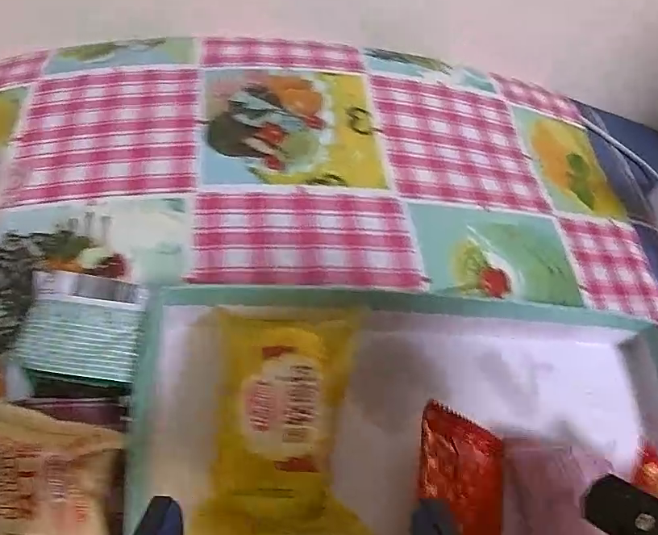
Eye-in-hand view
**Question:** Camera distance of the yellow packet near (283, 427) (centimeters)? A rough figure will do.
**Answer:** Approximately 16 centimeters

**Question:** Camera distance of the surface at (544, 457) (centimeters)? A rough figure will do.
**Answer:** Approximately 20 centimeters

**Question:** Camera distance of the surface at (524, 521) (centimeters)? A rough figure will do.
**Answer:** Approximately 19 centimeters

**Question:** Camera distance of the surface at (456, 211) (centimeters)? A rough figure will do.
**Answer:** Approximately 31 centimeters

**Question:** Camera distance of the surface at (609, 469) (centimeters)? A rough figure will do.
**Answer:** Approximately 19 centimeters

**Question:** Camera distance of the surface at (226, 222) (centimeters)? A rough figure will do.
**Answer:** Approximately 27 centimeters

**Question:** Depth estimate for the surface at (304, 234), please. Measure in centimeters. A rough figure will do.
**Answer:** Approximately 28 centimeters

